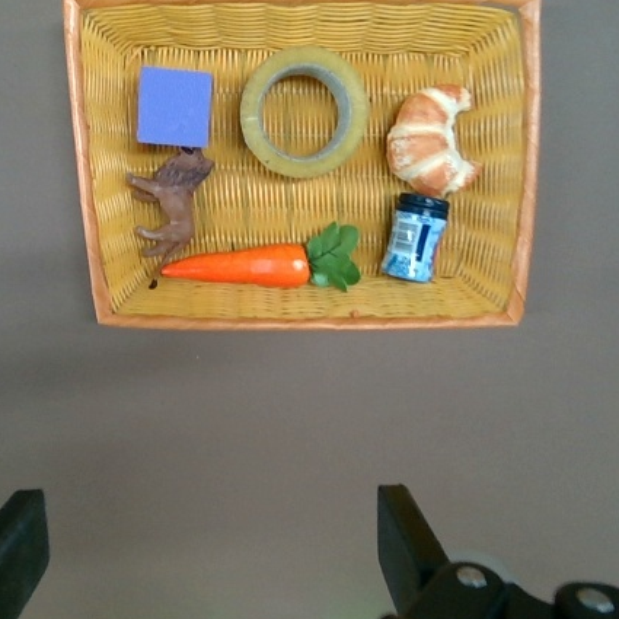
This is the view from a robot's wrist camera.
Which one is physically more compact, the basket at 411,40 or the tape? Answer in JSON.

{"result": "tape"}

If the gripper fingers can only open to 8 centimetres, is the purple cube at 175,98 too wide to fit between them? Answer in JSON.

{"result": false}

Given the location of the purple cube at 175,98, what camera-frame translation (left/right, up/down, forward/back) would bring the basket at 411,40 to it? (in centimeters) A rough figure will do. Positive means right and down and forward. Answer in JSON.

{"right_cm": -21, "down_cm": 7, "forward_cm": -4}

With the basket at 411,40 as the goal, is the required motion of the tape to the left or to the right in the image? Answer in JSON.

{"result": "right"}

